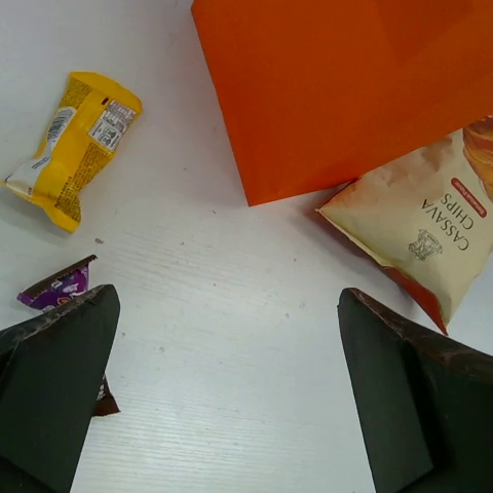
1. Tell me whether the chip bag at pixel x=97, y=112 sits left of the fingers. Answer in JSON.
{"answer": true}
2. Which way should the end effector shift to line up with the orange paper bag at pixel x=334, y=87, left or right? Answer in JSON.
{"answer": "right"}
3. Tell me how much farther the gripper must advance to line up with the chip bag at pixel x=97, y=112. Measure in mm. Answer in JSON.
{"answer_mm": 213}
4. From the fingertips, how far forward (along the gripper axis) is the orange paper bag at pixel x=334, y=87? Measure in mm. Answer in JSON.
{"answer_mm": 147}
